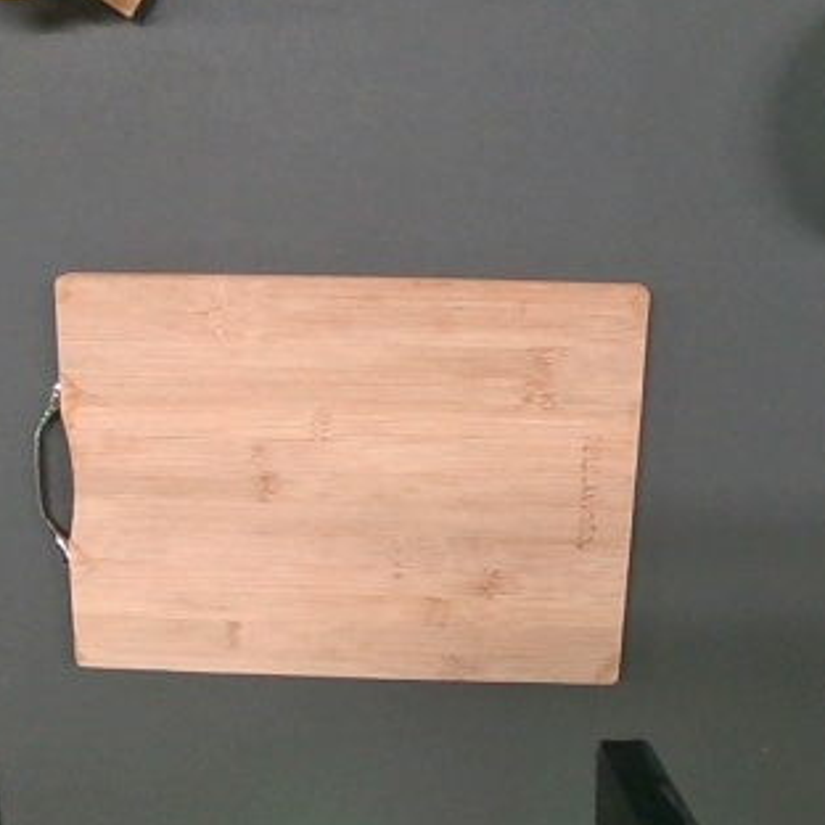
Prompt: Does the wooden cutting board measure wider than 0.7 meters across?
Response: no

